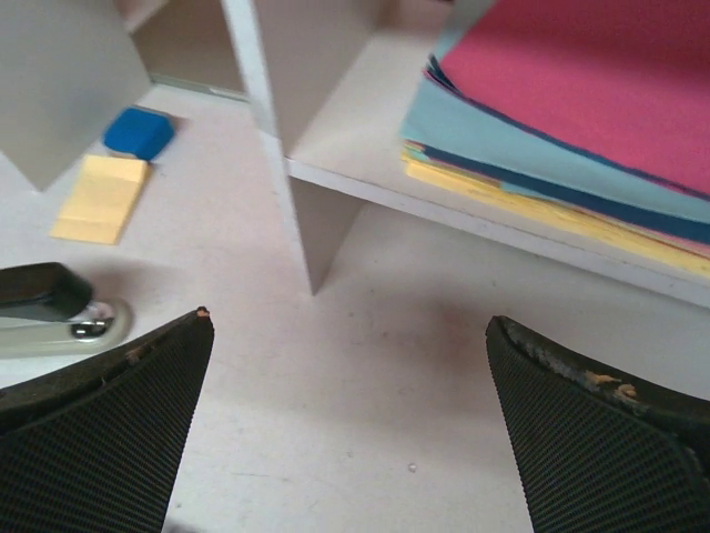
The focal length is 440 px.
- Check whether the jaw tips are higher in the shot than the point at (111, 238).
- No.
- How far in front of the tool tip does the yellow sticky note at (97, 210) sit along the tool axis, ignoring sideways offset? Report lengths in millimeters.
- Roughly 165 mm.
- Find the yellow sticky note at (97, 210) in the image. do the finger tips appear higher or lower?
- The finger tips are lower in the image.
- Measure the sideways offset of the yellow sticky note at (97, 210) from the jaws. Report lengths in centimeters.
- For the yellow sticky note at (97, 210): 19.6 cm to the left.
